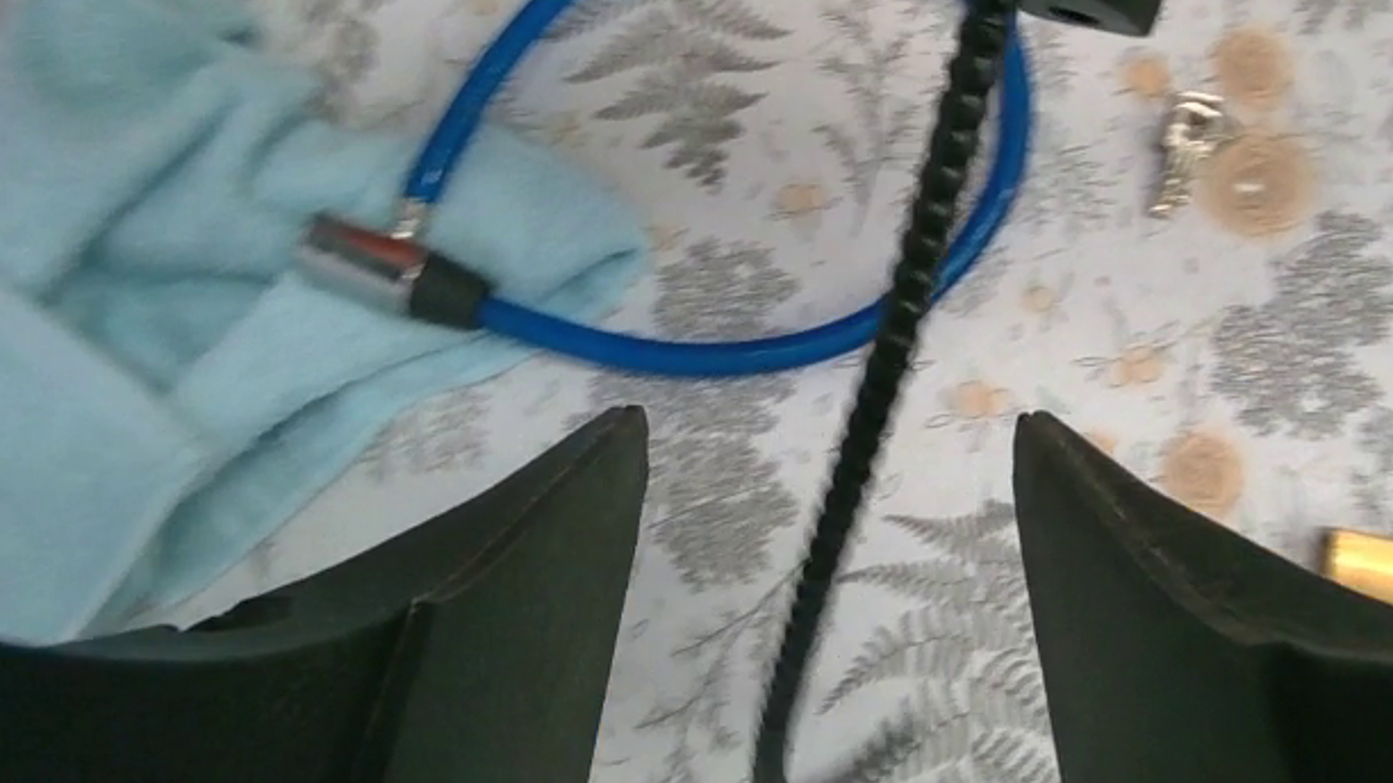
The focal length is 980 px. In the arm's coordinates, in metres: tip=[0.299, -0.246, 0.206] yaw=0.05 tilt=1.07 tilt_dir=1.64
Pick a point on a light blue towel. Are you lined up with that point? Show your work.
Light blue towel: at (133, 390)
Where the gripper would land if it went straight down: (862, 466)
Gap right in the picture ~ -0.223 m
Gap up in the picture ~ 0.021 m
Picture right, in the arm's axes = (cos(yaw), sin(yaw)) = (cos(0.05), sin(0.05)) = (0.999, 0.050)
Picture up, in the arm's axes = (-sin(yaw), cos(yaw)) = (-0.050, 0.999)
Move = gap right * picture right + gap up * picture up = -0.223 * (0.999, 0.050) + 0.021 * (-0.050, 0.999) = (-0.224, 0.010) m
Target = tip + move = (0.299, -0.246) + (-0.224, 0.010) = (0.075, -0.236) m
Distance to move = sqrt((-0.224)**2 + 0.010**2) = 0.224 m
Lined up (within 0.02 m)? 0.224 >= 0.02, so no
